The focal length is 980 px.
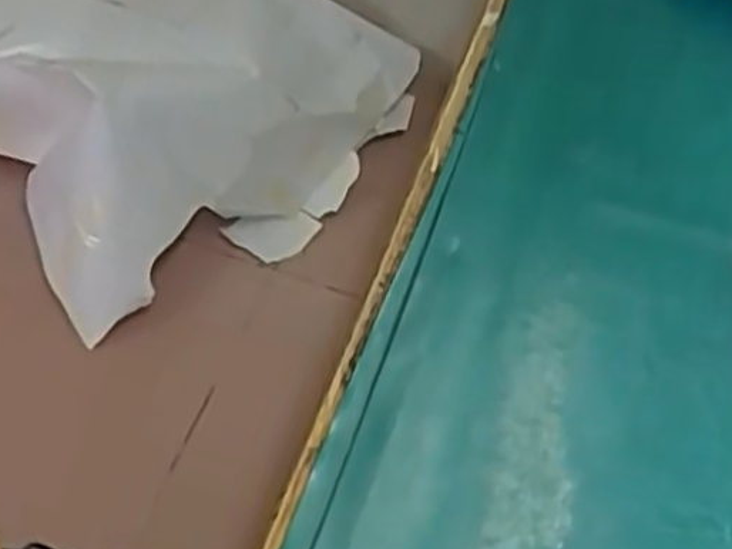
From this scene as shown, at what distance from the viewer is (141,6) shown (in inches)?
50.24

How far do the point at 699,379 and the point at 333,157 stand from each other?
40.28 inches

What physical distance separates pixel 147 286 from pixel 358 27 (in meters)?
0.467

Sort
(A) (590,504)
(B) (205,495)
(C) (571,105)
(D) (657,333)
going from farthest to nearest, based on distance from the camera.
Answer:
1. (B) (205,495)
2. (C) (571,105)
3. (D) (657,333)
4. (A) (590,504)

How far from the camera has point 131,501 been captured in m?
1.166

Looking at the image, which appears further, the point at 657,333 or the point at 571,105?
the point at 571,105

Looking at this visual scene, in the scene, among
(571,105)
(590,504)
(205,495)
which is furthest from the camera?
(205,495)

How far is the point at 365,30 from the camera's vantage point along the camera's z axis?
1.378 m

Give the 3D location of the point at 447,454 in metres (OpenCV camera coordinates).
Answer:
(0.029, 0.064, 0.350)

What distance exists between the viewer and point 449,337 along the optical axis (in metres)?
0.376

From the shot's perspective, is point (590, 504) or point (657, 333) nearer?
point (590, 504)

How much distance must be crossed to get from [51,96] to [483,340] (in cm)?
99.2

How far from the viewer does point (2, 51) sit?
1.243 meters

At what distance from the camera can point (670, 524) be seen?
34.6 cm

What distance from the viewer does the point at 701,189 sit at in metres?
0.430

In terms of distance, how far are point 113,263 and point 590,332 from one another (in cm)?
95.0

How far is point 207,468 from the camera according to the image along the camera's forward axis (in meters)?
1.146

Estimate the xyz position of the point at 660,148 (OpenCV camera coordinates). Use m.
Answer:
(0.134, -0.057, 0.443)

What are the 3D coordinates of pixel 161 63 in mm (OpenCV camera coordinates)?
(-254, -263, 1220)

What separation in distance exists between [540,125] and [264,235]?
0.898 m

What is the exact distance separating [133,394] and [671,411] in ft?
3.075

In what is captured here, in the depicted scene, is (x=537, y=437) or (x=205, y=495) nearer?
(x=537, y=437)

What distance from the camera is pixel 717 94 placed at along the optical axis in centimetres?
47.0
